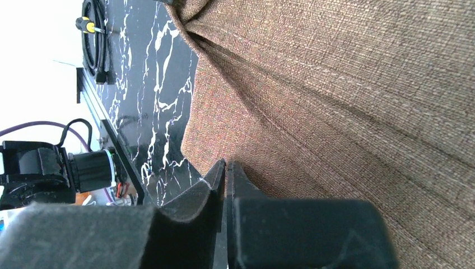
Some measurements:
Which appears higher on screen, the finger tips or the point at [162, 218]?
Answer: the finger tips
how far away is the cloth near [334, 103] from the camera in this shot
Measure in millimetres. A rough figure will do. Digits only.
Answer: 103
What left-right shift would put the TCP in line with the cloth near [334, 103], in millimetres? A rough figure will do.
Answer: right 49
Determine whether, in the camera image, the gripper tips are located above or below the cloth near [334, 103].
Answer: below
